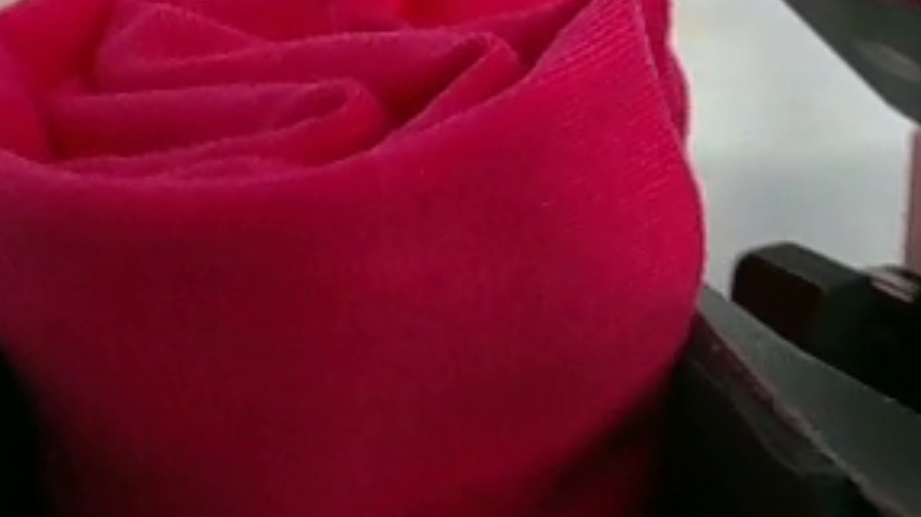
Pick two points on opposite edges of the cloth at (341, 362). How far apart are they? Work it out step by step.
Real size ≈ 6.1 cm
Opposite edges: (51, 441), (701, 265)
Size in pixels = √((701 − 51)² + (441 − 265)²) = 673 px
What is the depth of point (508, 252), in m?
0.102
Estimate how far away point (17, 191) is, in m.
0.103
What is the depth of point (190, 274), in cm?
9.9
